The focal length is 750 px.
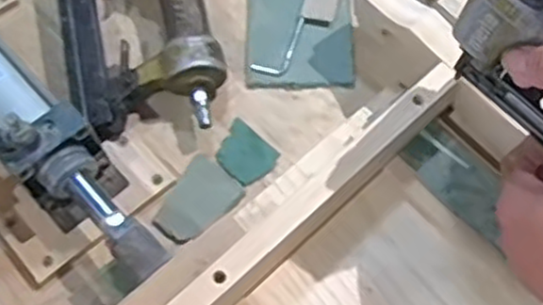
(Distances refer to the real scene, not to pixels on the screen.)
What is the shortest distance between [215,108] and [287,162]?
0.077 m

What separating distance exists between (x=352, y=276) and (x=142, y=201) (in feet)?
0.560

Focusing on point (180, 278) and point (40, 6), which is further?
point (40, 6)

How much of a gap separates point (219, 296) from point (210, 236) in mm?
42

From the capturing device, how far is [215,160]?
24.13 inches

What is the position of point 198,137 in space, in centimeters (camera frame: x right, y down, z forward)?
(-5.9, -1.2, 62.2)

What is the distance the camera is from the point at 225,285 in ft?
1.654

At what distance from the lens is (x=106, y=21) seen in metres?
0.676

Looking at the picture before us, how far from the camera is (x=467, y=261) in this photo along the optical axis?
548 mm

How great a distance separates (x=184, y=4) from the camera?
2.061 feet

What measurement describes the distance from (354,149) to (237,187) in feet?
0.375

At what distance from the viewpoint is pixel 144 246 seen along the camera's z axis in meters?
0.528

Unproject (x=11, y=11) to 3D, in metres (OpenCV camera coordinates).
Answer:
(-0.224, -0.123, 0.678)

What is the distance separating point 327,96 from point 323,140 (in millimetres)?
47

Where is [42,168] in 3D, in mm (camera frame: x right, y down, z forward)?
(-160, 11, 553)

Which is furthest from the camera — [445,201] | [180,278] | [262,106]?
[262,106]

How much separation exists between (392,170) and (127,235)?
0.656 feet

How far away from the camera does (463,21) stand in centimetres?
46.8

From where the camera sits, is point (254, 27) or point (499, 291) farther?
point (254, 27)

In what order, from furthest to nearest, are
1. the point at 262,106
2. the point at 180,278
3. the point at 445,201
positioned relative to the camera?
the point at 262,106, the point at 445,201, the point at 180,278

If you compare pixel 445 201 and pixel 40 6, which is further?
pixel 40 6

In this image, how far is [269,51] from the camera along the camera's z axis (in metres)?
0.653

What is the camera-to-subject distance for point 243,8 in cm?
67.6
